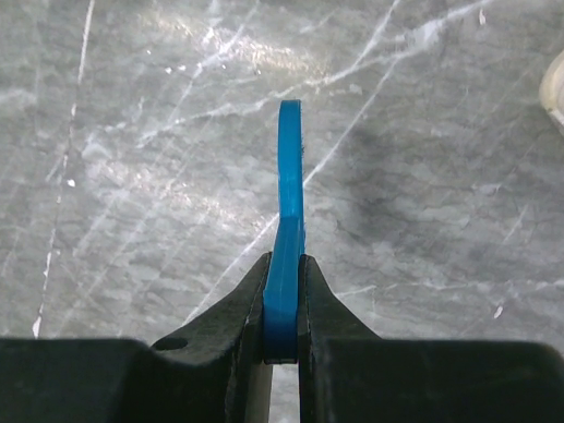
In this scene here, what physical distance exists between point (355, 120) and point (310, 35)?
62 millimetres

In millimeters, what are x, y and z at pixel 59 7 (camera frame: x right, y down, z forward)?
(-161, -149, 317)

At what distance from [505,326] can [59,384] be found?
30.5 centimetres

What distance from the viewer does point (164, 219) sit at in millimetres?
329

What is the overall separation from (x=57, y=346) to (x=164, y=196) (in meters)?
0.301

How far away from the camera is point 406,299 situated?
29.3 cm

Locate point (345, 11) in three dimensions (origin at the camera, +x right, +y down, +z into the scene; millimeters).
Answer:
(40, -126, 267)

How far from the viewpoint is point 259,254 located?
0.315 metres

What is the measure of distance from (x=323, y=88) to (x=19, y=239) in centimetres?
28.3

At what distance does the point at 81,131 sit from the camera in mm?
333

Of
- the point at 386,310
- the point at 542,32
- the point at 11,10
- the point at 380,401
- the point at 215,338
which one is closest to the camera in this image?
the point at 380,401

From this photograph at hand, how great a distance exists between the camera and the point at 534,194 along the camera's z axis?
259 mm

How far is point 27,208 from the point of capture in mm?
360

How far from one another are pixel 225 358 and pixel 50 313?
37.2 centimetres

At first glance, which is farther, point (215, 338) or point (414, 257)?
point (414, 257)

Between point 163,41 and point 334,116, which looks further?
point 163,41

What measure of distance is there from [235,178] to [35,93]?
0.565 feet

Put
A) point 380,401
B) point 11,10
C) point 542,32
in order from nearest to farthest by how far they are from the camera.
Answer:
point 380,401
point 542,32
point 11,10

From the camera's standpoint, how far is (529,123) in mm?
252

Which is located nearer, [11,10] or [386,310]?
[386,310]

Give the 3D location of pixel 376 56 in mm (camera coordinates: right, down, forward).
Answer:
(60, -98, 267)

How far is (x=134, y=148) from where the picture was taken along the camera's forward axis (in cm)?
32.4

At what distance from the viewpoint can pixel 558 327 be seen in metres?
0.271
